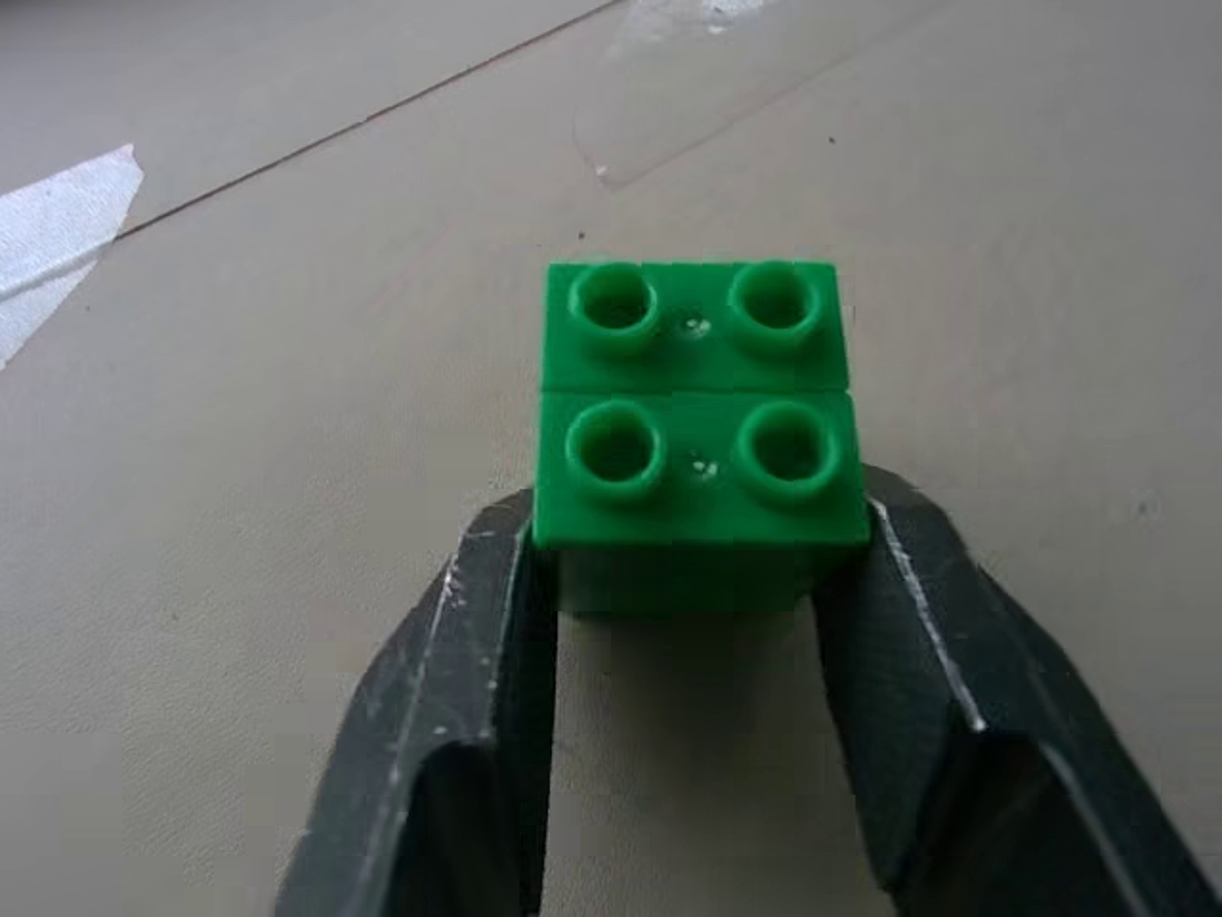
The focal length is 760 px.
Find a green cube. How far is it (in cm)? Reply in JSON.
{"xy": [697, 478], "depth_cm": 7.7}
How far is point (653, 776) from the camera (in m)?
0.087
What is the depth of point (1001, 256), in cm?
12.4
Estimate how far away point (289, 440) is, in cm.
11.4
